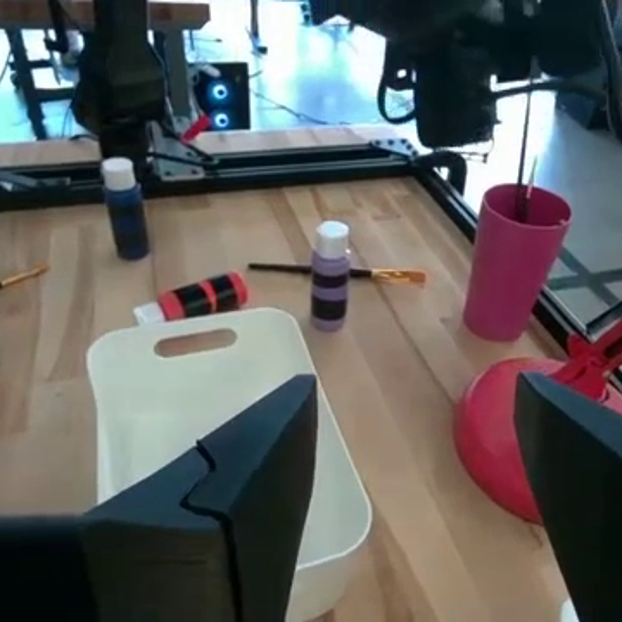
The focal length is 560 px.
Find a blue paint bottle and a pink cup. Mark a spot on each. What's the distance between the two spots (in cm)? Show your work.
Blue paint bottle: pixel (120, 178), depth ≈ 52.5 cm
Pink cup: pixel (519, 247), depth ≈ 46.0 cm
Difference across the image ≈ 36.4 cm
Depth difference = 52.5 - 46.0 = 6.5 cm
Total distance = √(difference across the image² + depth difference²) = √(36.4² + 6.5²) = 37.0 cm
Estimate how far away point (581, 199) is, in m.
2.671
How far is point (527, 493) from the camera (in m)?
0.376
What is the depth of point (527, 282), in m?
0.487
